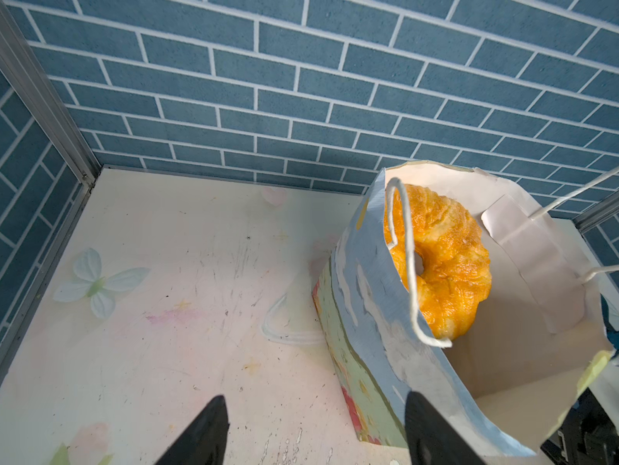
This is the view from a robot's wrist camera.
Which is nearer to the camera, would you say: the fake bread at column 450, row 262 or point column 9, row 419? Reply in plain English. That's the fake bread at column 450, row 262.
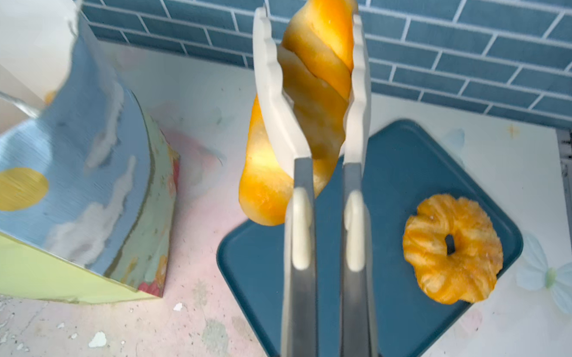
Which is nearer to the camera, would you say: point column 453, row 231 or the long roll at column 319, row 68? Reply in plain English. That's the long roll at column 319, row 68.
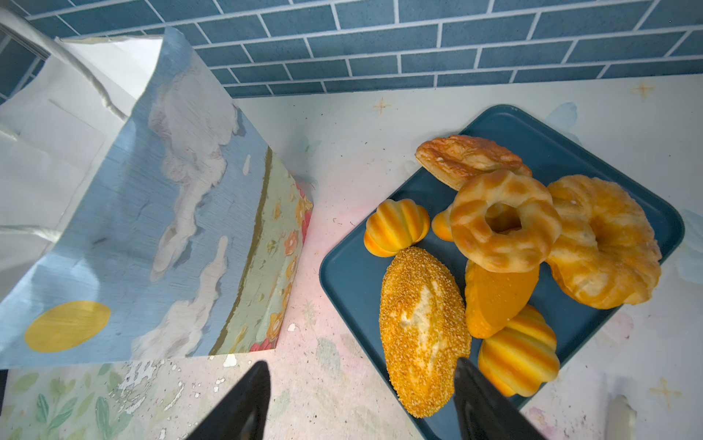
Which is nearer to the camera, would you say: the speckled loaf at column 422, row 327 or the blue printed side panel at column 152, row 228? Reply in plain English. That's the blue printed side panel.
